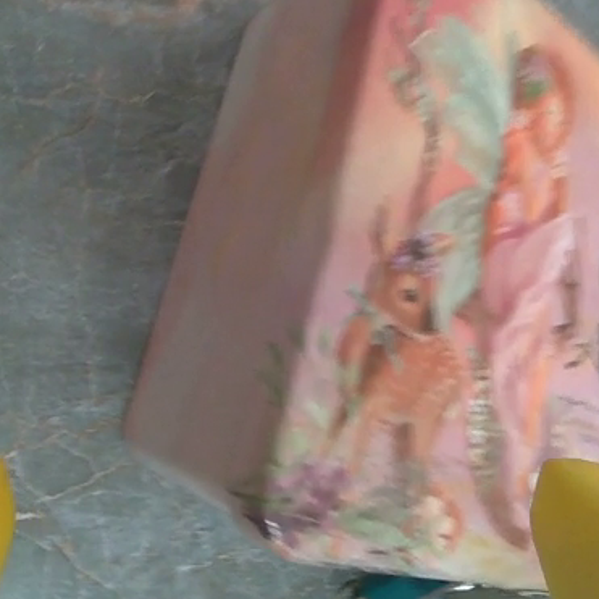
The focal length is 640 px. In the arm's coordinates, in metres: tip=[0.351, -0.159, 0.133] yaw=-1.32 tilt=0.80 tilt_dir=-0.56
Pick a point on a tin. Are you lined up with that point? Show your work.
Tin: pixel (449, 268)
Spot straight below the gripper: (35, 393)
Offset right in the picture ≈ 0.085 m
Offset up in the picture ≈ 0.035 m
Picture right, in the arm's axes = (cos(yaw), sin(yaw)) = (cos(-1.32), sin(-1.32)) = (0.248, -0.969)
Picture up, in the arm's axes = (-sin(yaw), cos(yaw)) = (0.969, 0.248)
Move = offset right × picture right + offset up × picture up = 0.085 × (0.248, -0.969) + 0.035 × (0.969, 0.248) = (0.055, -0.074) m
New position = tip + move = (0.351, -0.159) + (0.055, -0.074) = (0.406, -0.233) m
Distance to move = √(0.055² + (-0.074)²) = 0.092 m
Lined up (within 0.02 m)? 0.092 ≥ 0.02, so no
